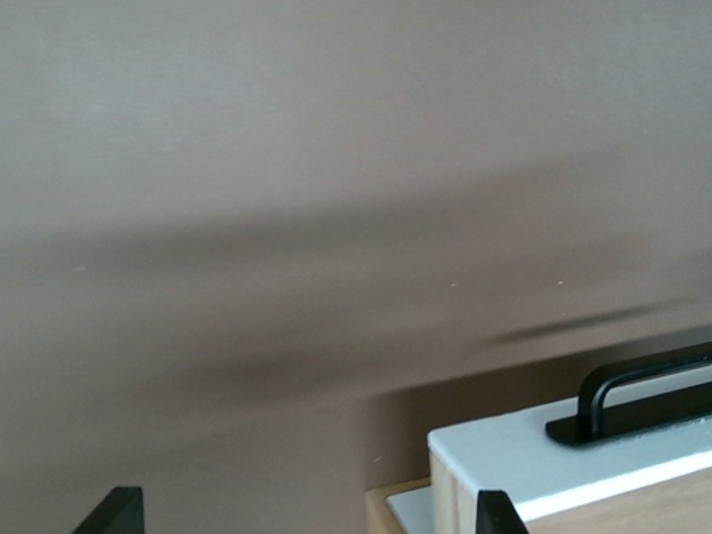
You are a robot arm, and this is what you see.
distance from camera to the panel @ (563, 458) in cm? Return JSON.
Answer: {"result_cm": 28.1}
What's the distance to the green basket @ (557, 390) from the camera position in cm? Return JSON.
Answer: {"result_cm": null}
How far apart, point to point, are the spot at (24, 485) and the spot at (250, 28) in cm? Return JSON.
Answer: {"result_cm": 33.8}
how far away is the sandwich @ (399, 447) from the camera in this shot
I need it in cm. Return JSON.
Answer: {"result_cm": null}
